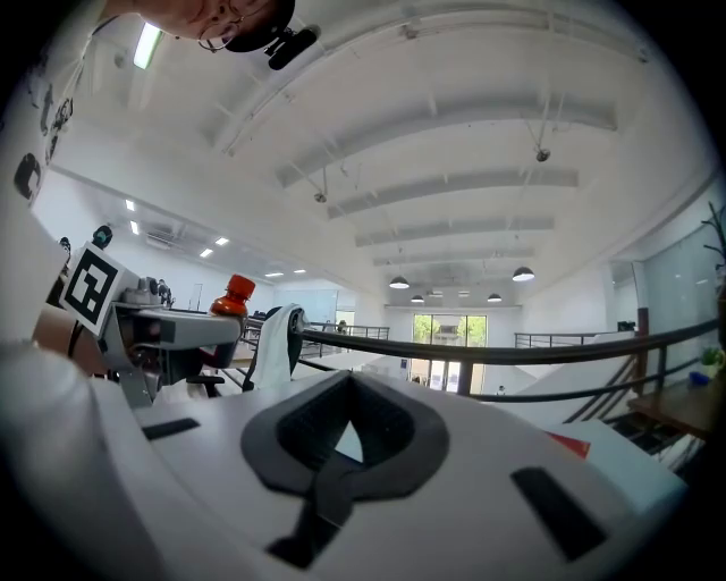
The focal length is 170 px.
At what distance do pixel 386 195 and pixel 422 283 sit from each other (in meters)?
3.90

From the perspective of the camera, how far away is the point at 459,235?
4.10 metres

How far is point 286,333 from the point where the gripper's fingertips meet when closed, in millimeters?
856

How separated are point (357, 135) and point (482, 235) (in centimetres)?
392.9

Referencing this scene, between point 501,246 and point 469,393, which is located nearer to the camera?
point 469,393

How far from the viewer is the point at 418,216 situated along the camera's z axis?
3959 millimetres

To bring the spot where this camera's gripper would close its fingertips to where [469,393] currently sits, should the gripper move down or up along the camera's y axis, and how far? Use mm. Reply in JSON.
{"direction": "down", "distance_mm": 427}

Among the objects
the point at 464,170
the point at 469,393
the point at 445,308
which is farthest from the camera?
the point at 445,308

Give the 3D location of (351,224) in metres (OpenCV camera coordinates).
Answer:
(-0.149, -1.756, 4.429)

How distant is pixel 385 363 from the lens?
19.900ft

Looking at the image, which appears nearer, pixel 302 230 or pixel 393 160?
pixel 393 160

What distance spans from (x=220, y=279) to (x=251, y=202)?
11.530 ft

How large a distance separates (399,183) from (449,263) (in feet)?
11.69

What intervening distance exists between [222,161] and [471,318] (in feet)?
25.57

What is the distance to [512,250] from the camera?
158.89 inches

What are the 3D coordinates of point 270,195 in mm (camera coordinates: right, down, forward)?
(-1678, -1830, 2897)

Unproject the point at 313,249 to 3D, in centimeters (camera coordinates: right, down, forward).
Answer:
(-100.3, -94.2, 387.7)

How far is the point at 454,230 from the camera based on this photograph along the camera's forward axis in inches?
157.15

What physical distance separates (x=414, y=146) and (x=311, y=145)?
1652 mm

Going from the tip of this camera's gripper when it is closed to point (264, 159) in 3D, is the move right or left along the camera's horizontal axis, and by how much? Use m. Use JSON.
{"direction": "left", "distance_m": 1.613}

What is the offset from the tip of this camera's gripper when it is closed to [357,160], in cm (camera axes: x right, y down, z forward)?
(3.0, -228.8, 245.3)

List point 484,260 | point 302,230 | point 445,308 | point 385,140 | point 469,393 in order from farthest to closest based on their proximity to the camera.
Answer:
1. point 445,308
2. point 484,260
3. point 302,230
4. point 385,140
5. point 469,393

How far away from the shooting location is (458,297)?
5.64 meters

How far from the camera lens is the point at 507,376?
14.147 ft

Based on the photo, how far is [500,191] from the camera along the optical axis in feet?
8.46

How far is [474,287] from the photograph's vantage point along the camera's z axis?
218.19 inches

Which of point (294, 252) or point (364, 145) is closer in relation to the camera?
point (364, 145)
